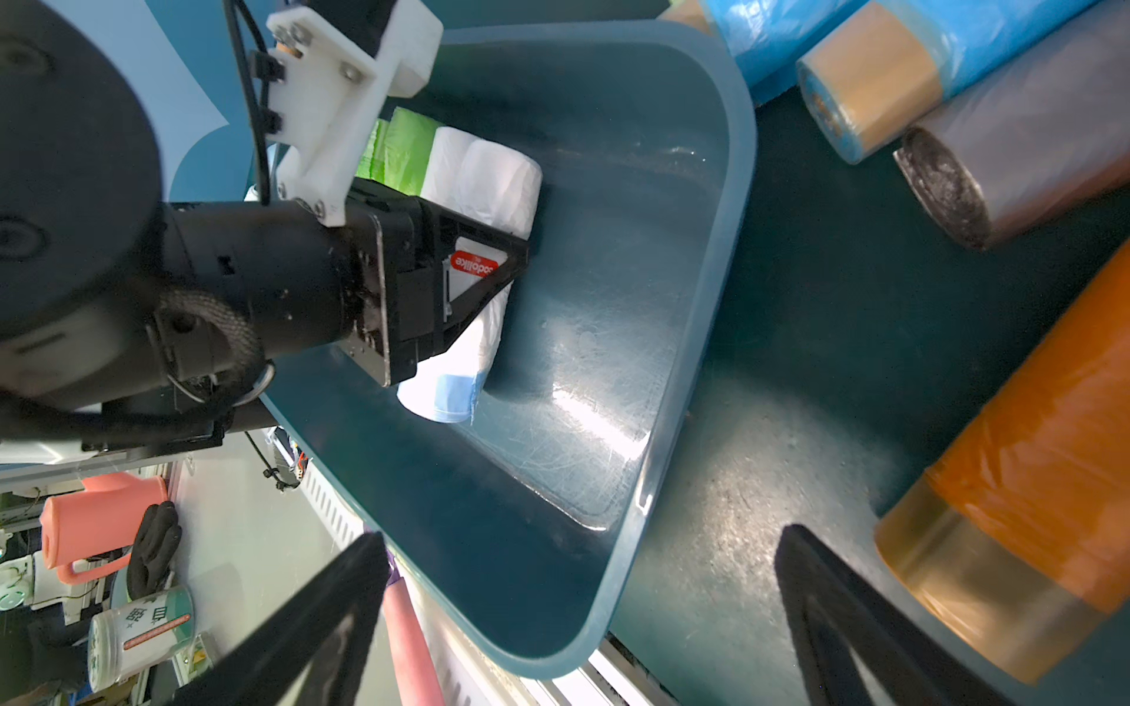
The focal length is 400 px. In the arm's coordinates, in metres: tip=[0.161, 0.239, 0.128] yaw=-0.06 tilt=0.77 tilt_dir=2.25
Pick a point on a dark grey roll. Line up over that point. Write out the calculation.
Dark grey roll: pixel (1022, 148)
Going straight down, the gripper lands at: (655, 508)
Error right in the image ≈ 0.099 m
Error up in the image ≈ 0.103 m
Image right, in the arm's axes = (cos(yaw), sin(yaw)) = (cos(-0.06), sin(-0.06)) = (0.998, -0.060)
Image up, in the arm's axes = (-sin(yaw), cos(yaw)) = (0.060, 0.998)
Move = error right · image right + error up · image up = 0.099 · (0.998, -0.060) + 0.103 · (0.060, 0.998) = (0.105, 0.097) m
Target = tip + move = (0.161, 0.239) + (0.105, 0.097) = (0.266, 0.336) m
Length of the move = √(0.105² + 0.097²) = 0.143 m
Lined up already (within 0.02 m)? 0.143 ≥ 0.02, so no
